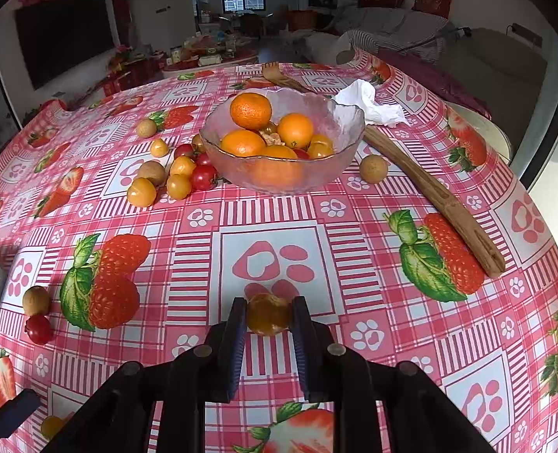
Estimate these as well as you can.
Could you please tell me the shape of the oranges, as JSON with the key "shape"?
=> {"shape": "round"}
What's the camera's distance to the spot at x=269, y=318?
=> 11.0 centimetres.
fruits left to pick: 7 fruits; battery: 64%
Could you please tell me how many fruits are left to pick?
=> There are 7 fruits left to pick.
Where along the depth axis is point x=359, y=133, counting from the camera?
=> 15.6 centimetres.
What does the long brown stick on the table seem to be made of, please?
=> It seems to be wood.
Need the camera-distance difference: the tissue at x=367, y=100 minus the wooden stick at x=441, y=201.
=> 5.8 centimetres.
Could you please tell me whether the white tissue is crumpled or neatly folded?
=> The white tissue is crumpled.
